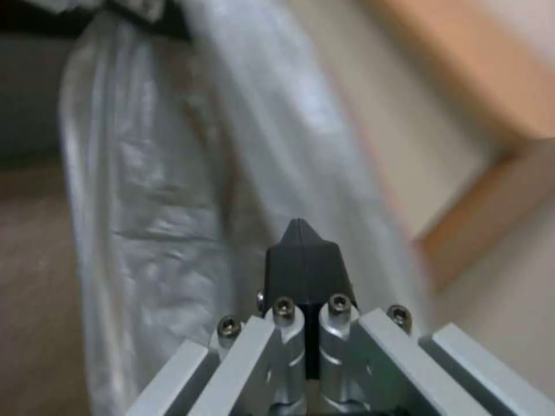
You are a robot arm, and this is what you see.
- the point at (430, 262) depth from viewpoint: 10.8 in
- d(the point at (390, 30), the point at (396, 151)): 3.2 in
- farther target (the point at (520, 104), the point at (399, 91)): The point at (399, 91)
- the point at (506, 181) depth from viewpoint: 8.3 in
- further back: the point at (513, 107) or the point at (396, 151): The point at (396, 151)
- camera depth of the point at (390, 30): 9.7 in
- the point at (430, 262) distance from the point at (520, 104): 4.9 in
